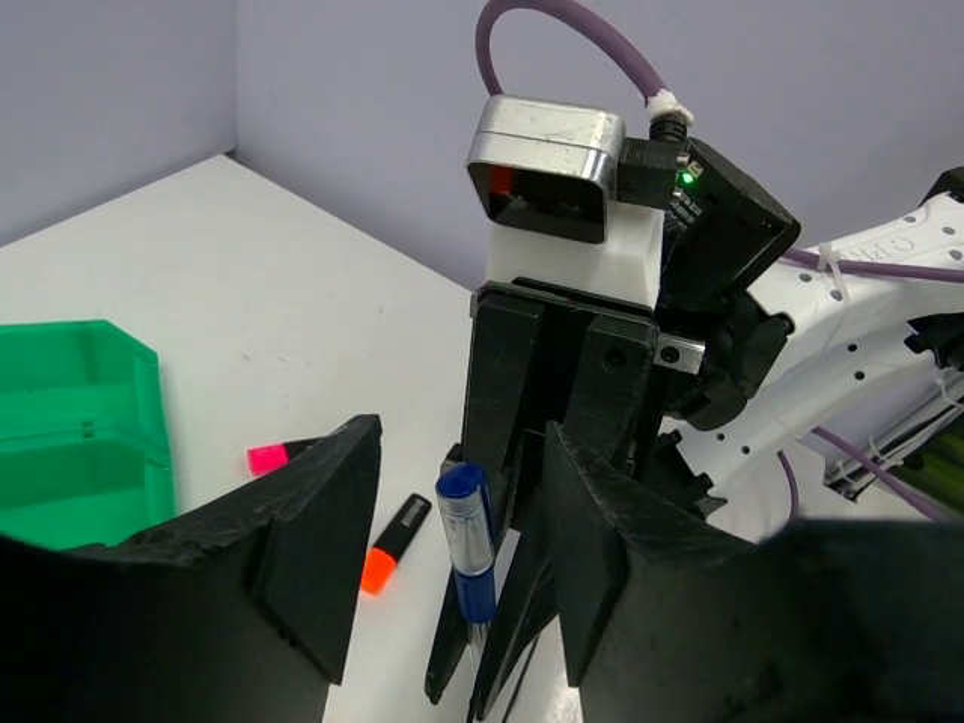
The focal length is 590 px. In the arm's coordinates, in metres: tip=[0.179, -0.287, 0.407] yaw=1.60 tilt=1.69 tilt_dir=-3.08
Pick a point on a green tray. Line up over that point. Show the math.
Green tray: at (85, 448)
Where the gripper would land: below the image
Error right in the image ≈ -0.219 m
Error up in the image ≈ 0.184 m
Image right, in the arm's axes = (cos(yaw), sin(yaw)) = (cos(1.60), sin(1.60)) = (-0.029, 1.000)
Image up, in the arm's axes = (-sin(yaw), cos(yaw)) = (-1.000, -0.029)
Move = error right × image right + error up × image up = -0.219 × (-0.029, 1.000) + 0.184 × (-1.000, -0.029) = (-0.178, -0.224) m
New position = tip + move = (0.179, -0.287) + (-0.178, -0.224) = (0.001, -0.511) m
Distance to move = √((-0.178)² + (-0.224)²) = 0.286 m
Lined up before the move (within 0.02 m)? 0.286 ≥ 0.02, so no
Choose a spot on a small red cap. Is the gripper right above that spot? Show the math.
Small red cap: at (380, 565)
Where the gripper would land: below the image
Error right in the image ≈ 0.024 m
Error up in the image ≈ 0.157 m
Image right, in the arm's axes = (cos(yaw), sin(yaw)) = (cos(1.60), sin(1.60)) = (-0.029, 1.000)
Image up, in the arm's axes = (-sin(yaw), cos(yaw)) = (-1.000, -0.029)
Move = error right × image right + error up × image up = 0.024 × (-0.029, 1.000) + 0.157 × (-1.000, -0.029) = (-0.158, 0.019) m
New position = tip + move = (0.179, -0.287) + (-0.158, 0.019) = (0.021, -0.268) m
Distance to move = √((-0.158)² + 0.019²) = 0.159 m
Lined up (within 0.02 m)? 0.159 ≥ 0.02, so no
